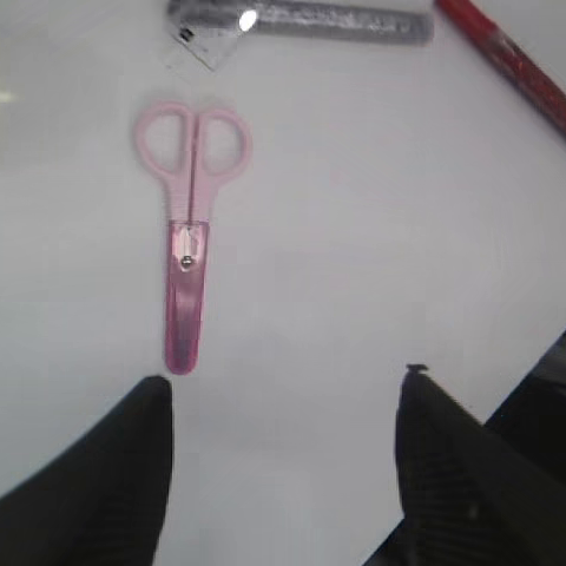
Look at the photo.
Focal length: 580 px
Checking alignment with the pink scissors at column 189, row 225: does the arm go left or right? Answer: left
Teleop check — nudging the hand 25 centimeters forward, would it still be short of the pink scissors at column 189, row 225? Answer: no
